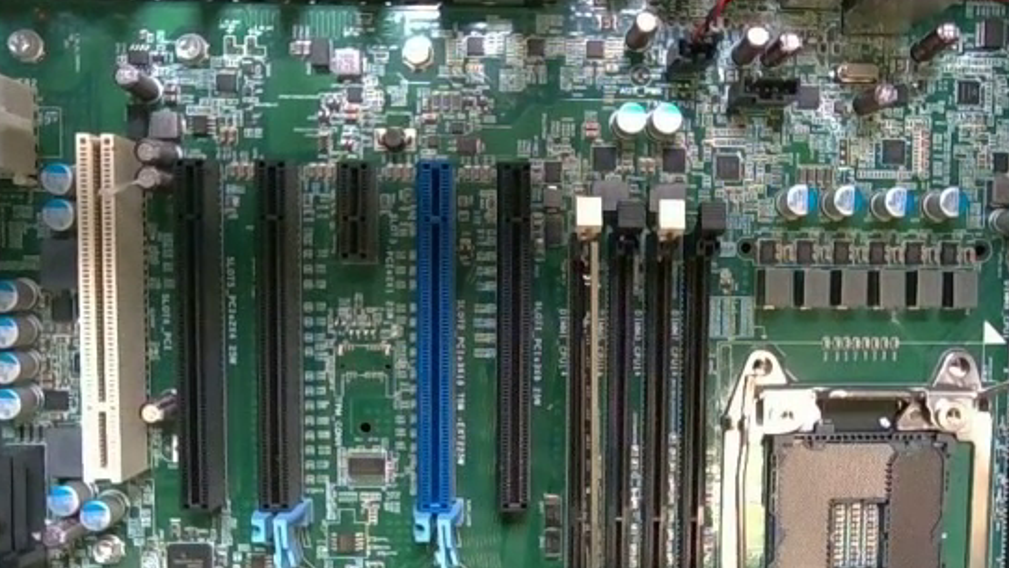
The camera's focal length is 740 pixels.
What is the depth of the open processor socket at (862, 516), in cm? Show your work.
True span ≈ 7.8 cm
Opposite edges: (721, 516), (989, 516)
Span in the image = 989 - 721 = 268 px
Depth = focal length × true span / span in the image = 740 × 7.8 / 268 = 21.5 cm
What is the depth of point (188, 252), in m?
0.19
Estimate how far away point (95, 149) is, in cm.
17.9
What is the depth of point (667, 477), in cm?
20.2
